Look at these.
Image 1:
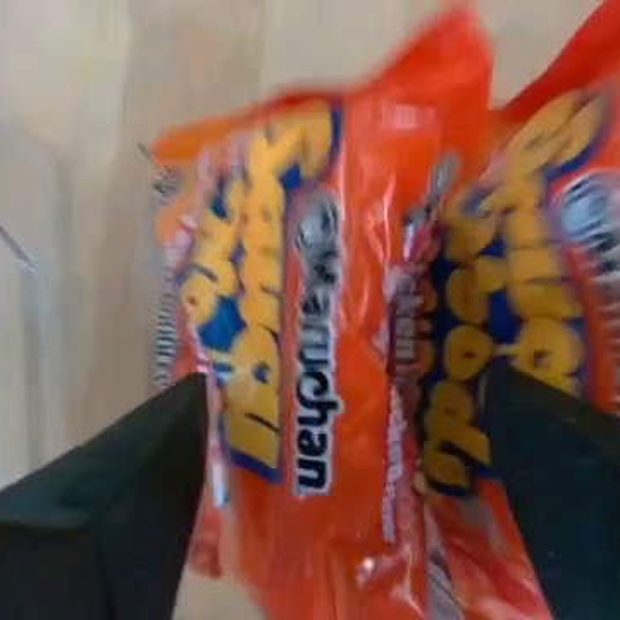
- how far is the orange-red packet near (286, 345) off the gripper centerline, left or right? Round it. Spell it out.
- Left one centimetre
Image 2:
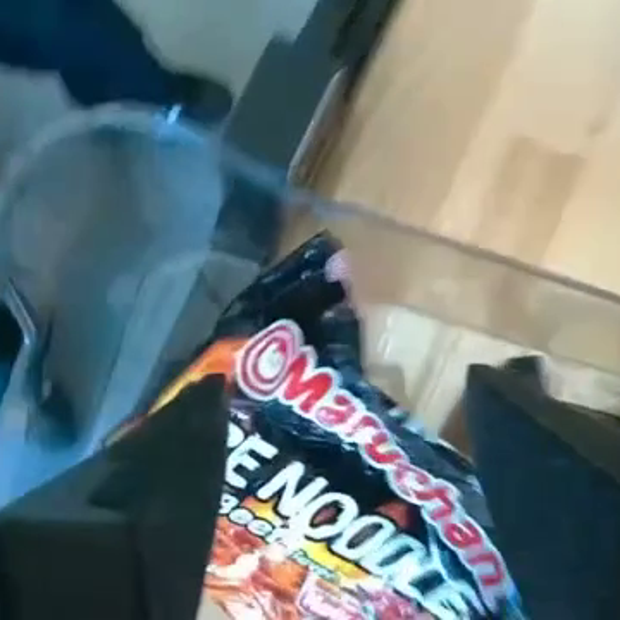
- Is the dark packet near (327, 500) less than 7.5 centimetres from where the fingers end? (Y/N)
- Y
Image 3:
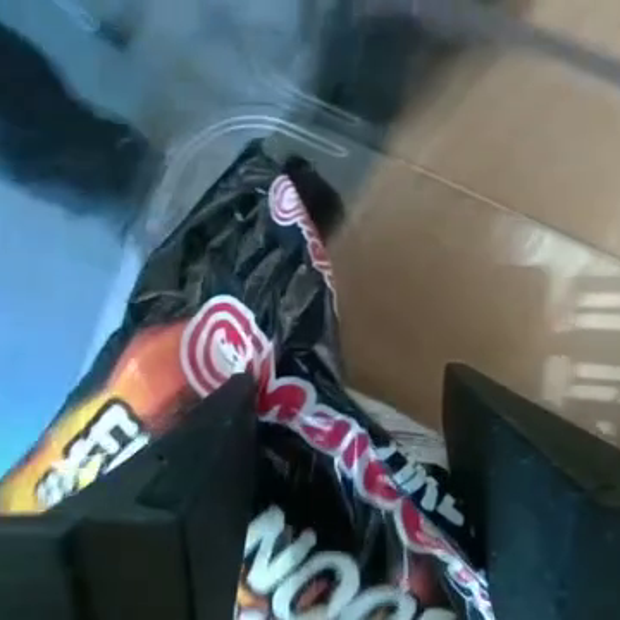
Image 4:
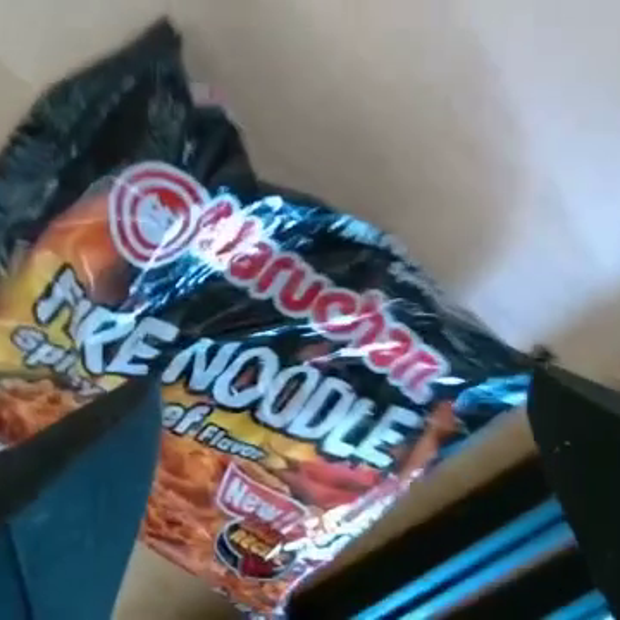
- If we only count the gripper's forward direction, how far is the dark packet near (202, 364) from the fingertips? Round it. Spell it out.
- Three centimetres
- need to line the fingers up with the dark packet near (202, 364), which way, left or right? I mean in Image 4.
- Left
